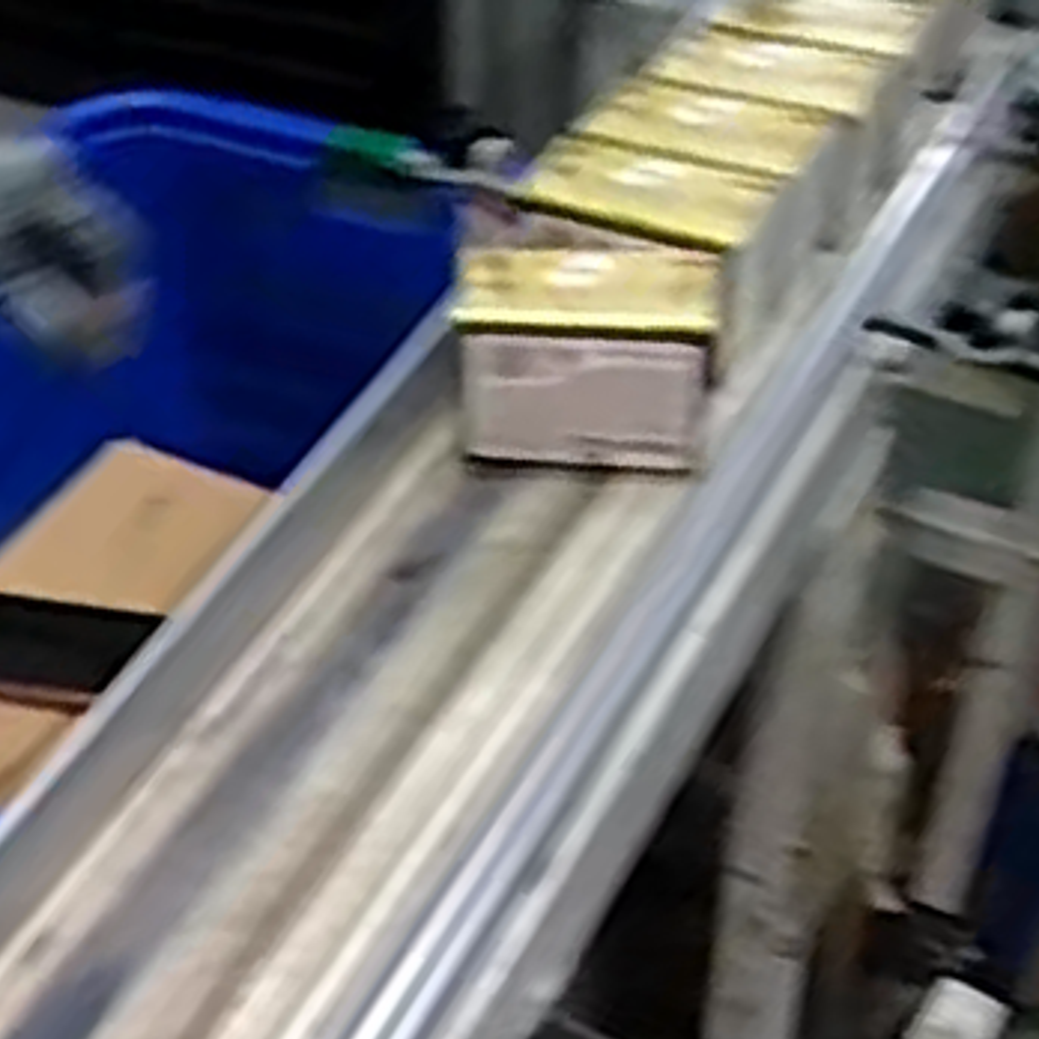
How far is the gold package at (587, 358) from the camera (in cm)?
94.5
